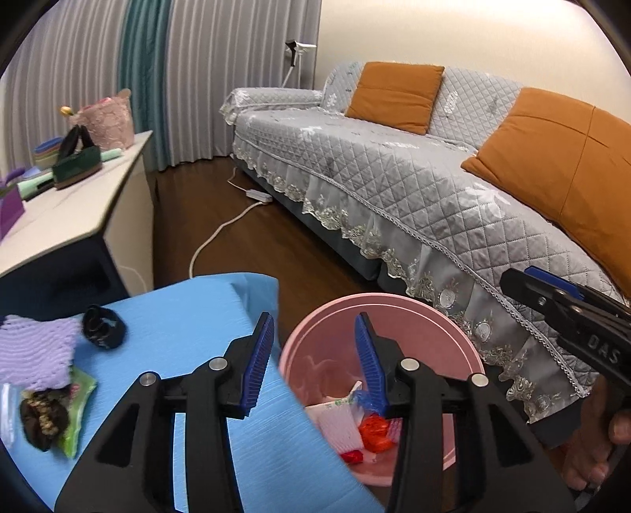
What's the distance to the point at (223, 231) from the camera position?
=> 92.7 cm
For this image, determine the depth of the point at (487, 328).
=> 36.0 cm
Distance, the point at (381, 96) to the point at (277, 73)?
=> 122.3 cm
